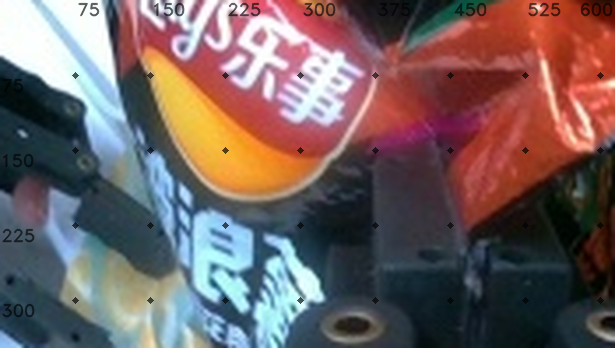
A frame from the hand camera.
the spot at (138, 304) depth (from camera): 27.6 centimeters.
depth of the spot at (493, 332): 8.2 centimeters.
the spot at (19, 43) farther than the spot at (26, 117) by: 13.4 centimeters.
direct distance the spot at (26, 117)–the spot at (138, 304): 7.7 centimeters.
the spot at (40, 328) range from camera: 24.7 centimeters.
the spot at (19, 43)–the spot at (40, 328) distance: 21.4 centimeters.
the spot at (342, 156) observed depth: 12.1 centimeters.
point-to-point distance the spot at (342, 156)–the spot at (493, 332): 4.7 centimeters.
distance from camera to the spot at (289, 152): 13.0 centimeters.
